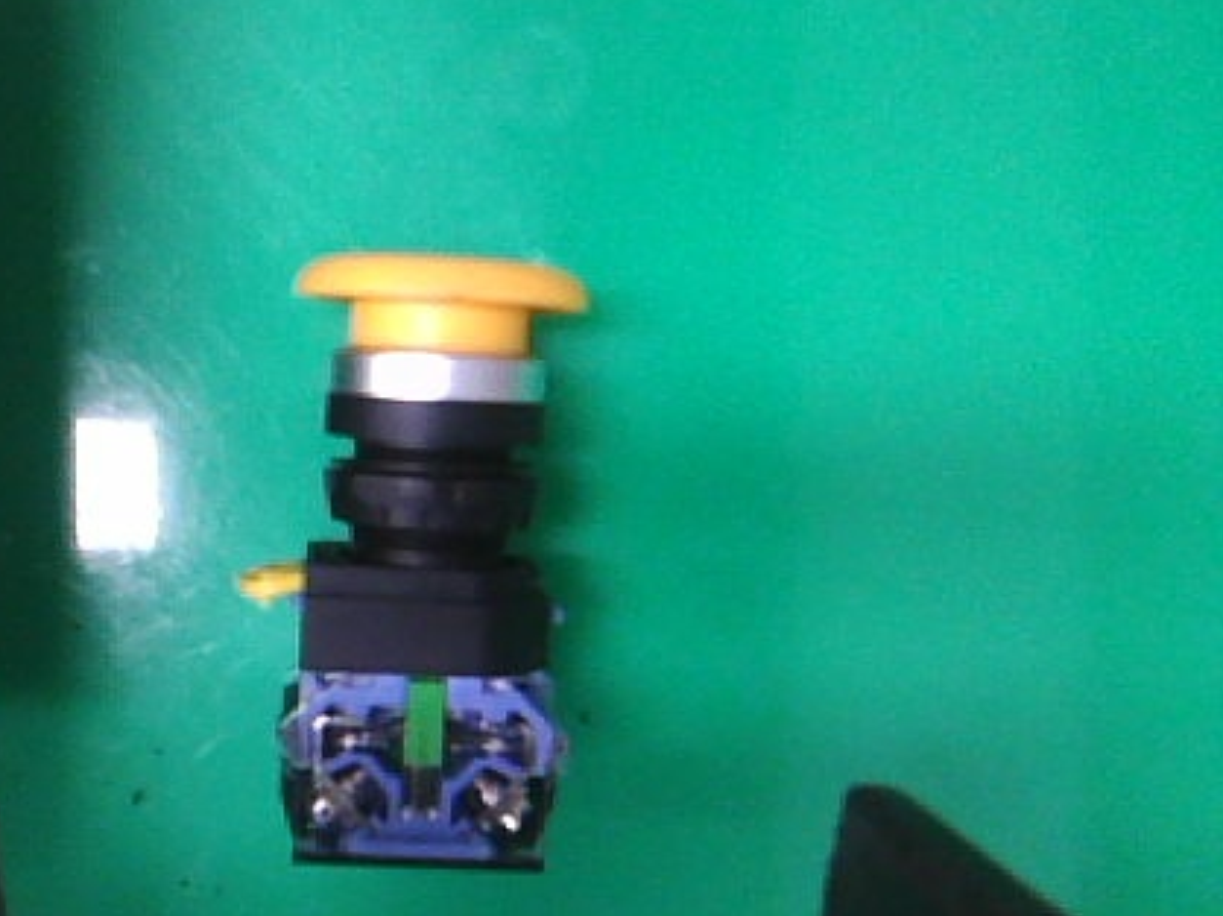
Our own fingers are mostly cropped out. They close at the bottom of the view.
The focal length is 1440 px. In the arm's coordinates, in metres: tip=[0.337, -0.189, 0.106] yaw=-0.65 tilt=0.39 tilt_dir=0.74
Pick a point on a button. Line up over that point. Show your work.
Button: at (422, 613)
Spot straight below the gripper: (410, 775)
Error right in the picture ≈ 0.003 m
Error up in the picture ≈ 0.021 m
Picture right, in the arm's axes = (cos(yaw), sin(yaw)) = (cos(-0.65), sin(-0.65)) = (0.796, -0.605)
Picture up, in the arm's axes = (-sin(yaw), cos(yaw)) = (0.605, 0.796)
Move = error right * picture right + error up * picture up = 0.003 * (0.796, -0.605) + 0.021 * (0.605, 0.796) = (0.015, 0.015) m
Goal = tip + move = (0.337, -0.189) + (0.015, 0.015) = (0.352, -0.174) m
Distance to move = sqrt(0.015^2 + 0.015^2) = 0.021 m
Already lined up (within 0.02 m)? 0.021 >= 0.02, so no
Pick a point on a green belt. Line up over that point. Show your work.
Green belt: at (896, 285)
Spot straight below the gripper: (410, 775)
Error right in the picture ≈ 0.079 m
Error up in the picture ≈ 0.069 m
Picture right, in the arm's axes = (cos(yaw), sin(yaw)) = (cos(-0.65), sin(-0.65)) = (0.796, -0.605)
Picture up, in the arm's axes = (-sin(yaw), cos(yaw)) = (0.605, 0.796)
Move = error right * picture right + error up * picture up = 0.079 * (0.796, -0.605) + 0.069 * (0.605, 0.796) = (0.105, 0.007) m
Goal = tip + move = (0.337, -0.189) + (0.105, 0.007) = (0.442, -0.182) m
Distance to move = sqrt(0.105^2 + 0.007^2) = 0.105 m
Already lined up (within 0.02 m)? 0.105 >= 0.02, so no
